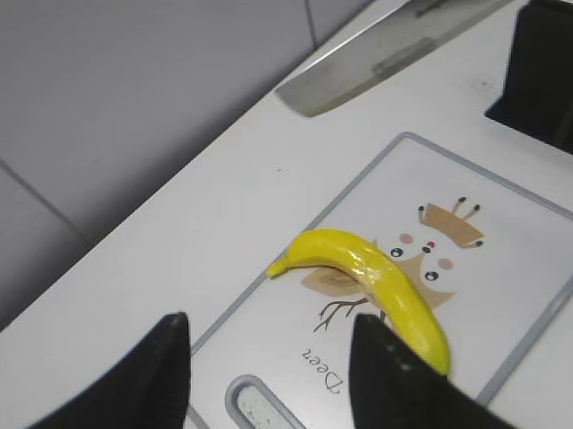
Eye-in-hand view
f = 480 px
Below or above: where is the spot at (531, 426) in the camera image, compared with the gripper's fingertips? below
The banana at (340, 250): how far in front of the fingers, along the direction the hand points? about 31.2 centimeters
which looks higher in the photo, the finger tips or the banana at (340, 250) the banana at (340, 250)
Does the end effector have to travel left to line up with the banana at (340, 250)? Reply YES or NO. NO
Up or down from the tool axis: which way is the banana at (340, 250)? down
